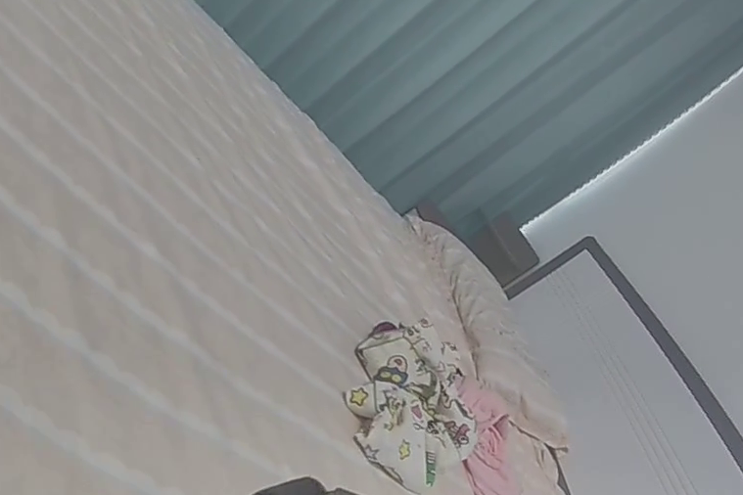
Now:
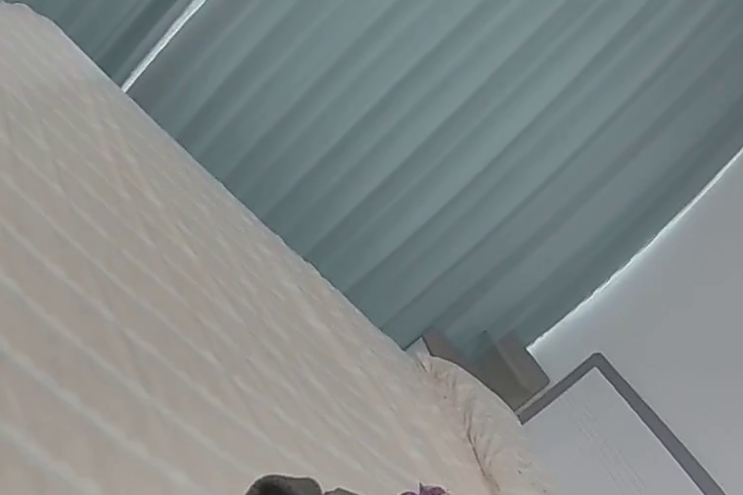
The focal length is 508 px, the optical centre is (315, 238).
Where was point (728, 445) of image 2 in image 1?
[712, 336]
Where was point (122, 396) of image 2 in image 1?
[96, 169]
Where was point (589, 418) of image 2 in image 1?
[576, 299]
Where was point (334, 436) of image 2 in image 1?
[315, 258]
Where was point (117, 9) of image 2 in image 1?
out of view
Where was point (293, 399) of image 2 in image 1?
[275, 216]
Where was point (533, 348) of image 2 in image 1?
[526, 229]
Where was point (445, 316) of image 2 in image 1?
[442, 187]
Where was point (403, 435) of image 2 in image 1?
[387, 278]
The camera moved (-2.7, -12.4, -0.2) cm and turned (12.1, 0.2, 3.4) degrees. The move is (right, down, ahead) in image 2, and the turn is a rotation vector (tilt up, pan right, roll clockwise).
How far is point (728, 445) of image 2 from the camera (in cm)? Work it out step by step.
In image 1: (712, 336)
Lens distortion: too large to triangulate
Depth ≈ 105.1 cm
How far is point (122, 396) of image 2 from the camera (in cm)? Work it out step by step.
In image 1: (96, 169)
Lens distortion: too large to triangulate
Depth ≈ 52.2 cm
